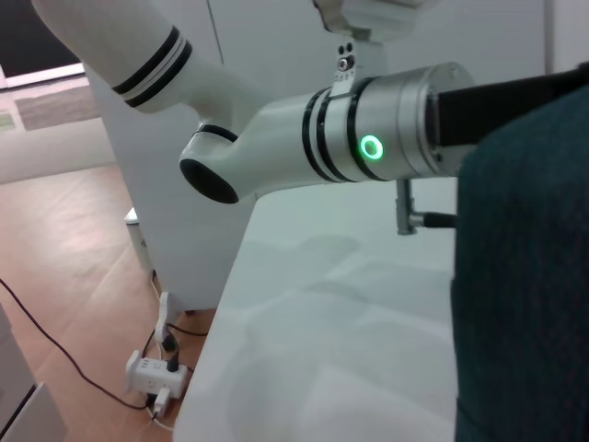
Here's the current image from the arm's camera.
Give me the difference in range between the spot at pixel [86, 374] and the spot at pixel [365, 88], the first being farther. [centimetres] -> 109.8 cm
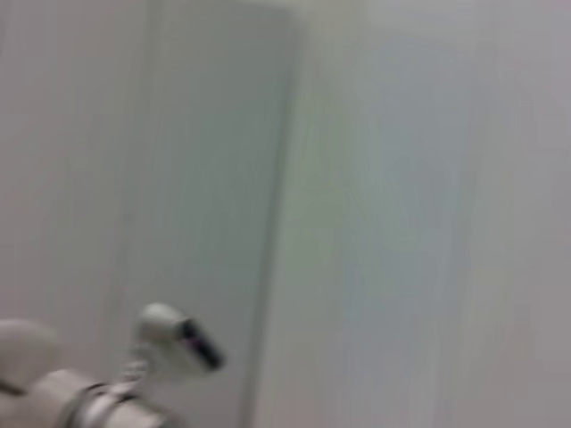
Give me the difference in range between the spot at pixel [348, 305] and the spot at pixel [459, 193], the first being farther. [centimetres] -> 19.8 cm
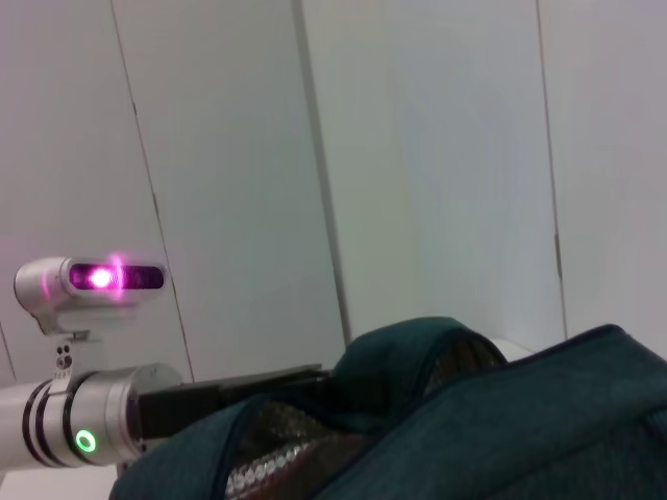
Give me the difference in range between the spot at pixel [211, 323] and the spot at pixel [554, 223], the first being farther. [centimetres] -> 67.8 cm
